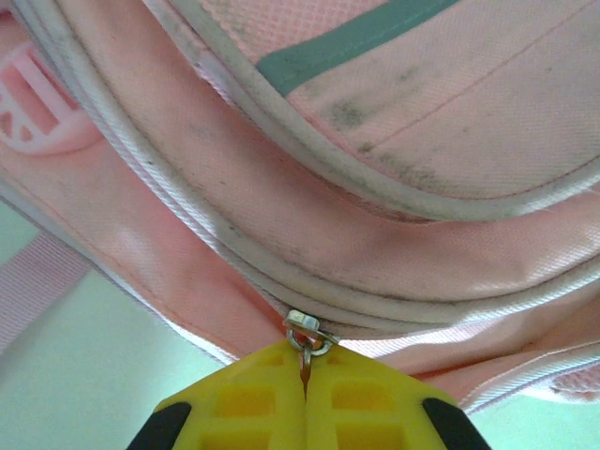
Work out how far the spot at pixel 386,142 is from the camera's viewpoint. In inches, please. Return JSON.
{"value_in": 3.3}

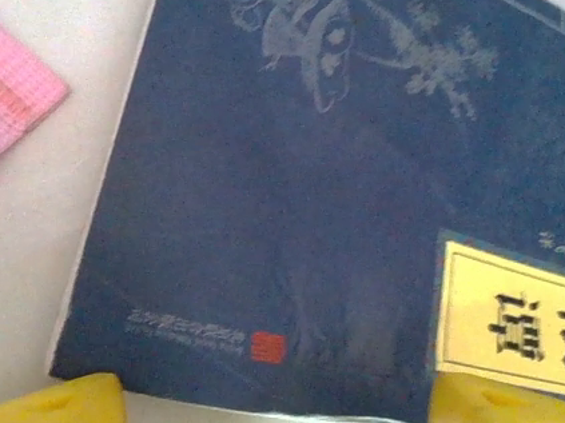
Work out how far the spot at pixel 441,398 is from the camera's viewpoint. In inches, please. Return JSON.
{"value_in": 3.5}

